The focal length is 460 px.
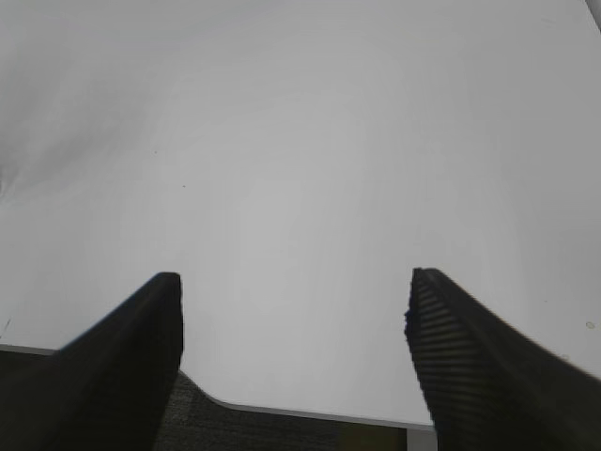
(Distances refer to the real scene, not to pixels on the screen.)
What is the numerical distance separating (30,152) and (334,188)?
30.6cm

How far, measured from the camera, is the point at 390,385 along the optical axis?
0.337 meters

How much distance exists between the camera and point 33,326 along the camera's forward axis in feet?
1.188

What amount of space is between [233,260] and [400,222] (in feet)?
0.507

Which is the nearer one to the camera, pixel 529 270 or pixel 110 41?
pixel 529 270

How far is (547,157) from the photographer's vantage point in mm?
468

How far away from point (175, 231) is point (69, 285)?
0.093m

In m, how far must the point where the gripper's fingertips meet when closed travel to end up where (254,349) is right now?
0.248

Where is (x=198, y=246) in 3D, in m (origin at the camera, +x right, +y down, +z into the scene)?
(-0.091, 0.033, 0.405)

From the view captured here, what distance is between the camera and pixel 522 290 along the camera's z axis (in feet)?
1.253

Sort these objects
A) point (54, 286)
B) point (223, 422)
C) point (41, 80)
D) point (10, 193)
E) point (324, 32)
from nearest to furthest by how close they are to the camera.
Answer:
point (54, 286) < point (10, 193) < point (41, 80) < point (324, 32) < point (223, 422)

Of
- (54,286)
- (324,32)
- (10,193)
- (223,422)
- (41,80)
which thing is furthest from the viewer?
(223,422)

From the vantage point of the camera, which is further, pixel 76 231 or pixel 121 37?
pixel 121 37

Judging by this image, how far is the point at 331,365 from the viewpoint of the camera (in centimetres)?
34.6

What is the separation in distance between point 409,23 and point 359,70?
12.1cm

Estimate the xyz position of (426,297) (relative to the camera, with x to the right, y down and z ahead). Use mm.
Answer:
(28, 20, 106)

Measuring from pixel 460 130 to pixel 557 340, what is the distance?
22.8 cm

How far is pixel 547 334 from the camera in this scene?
14.17 inches

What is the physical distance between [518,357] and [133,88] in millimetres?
524

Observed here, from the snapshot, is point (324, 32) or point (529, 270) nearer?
point (529, 270)

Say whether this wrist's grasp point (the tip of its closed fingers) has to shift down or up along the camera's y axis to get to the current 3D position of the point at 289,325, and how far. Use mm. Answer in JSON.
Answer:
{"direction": "down", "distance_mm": 67}

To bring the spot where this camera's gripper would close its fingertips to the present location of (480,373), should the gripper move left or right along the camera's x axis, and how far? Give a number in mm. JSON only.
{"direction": "right", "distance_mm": 32}

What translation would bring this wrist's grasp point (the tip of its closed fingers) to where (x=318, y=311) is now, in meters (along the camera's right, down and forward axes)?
(0.014, 0.057, 0.249)

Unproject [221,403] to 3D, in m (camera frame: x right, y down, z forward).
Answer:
(-0.059, 0.141, 0.335)

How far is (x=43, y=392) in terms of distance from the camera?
2.74 inches

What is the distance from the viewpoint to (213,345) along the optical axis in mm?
354

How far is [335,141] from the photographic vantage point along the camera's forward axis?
0.478 m
